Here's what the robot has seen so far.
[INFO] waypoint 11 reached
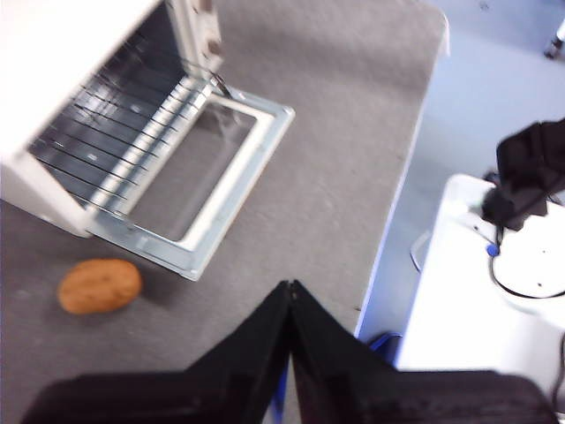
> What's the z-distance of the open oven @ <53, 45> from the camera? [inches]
16.8 inches
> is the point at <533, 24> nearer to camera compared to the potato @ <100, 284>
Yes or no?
no
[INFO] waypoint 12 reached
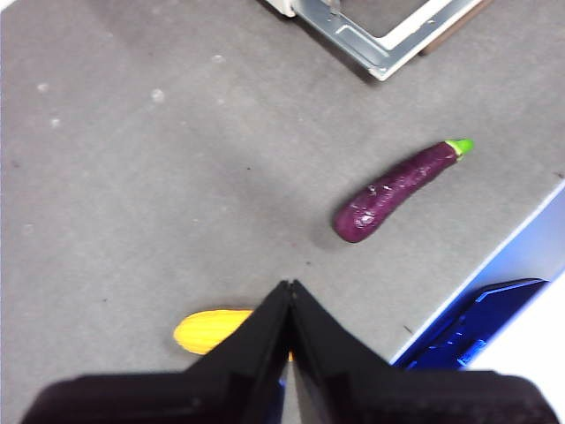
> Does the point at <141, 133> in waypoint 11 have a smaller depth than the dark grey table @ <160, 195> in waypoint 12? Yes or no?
no
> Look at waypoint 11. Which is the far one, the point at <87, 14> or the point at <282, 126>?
the point at <282, 126>
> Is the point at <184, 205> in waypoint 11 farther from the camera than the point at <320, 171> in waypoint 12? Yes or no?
yes
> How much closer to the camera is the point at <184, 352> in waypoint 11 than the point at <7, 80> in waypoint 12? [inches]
4.7 inches
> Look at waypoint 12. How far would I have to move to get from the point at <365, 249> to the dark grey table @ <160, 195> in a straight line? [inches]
10.0 inches
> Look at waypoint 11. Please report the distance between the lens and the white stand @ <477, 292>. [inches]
20.7 inches
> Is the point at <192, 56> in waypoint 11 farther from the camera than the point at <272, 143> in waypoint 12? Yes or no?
yes
